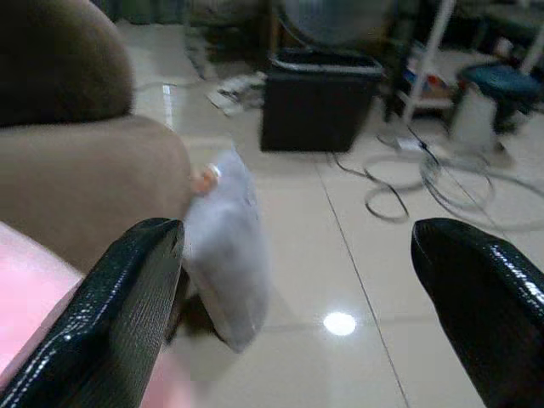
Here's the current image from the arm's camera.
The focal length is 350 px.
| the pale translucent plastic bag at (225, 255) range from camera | 56cm |
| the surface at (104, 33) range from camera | 70cm |
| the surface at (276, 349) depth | 78cm |
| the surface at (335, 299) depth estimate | 88cm |
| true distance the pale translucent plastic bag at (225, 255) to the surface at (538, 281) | 51cm |
